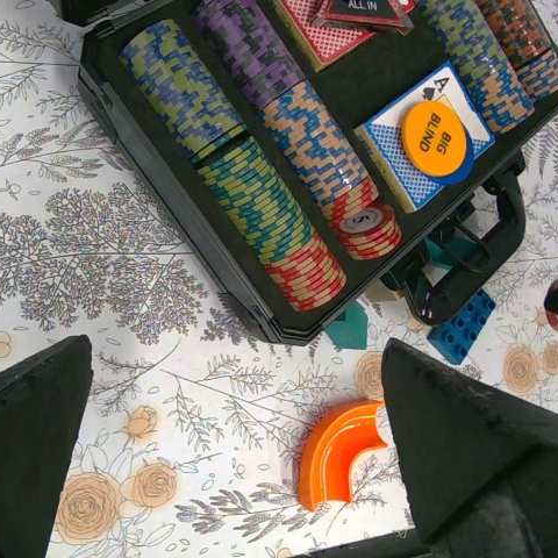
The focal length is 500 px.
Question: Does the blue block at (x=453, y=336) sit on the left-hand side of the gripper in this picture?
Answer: No

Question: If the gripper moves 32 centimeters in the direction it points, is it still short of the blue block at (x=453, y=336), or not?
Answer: No

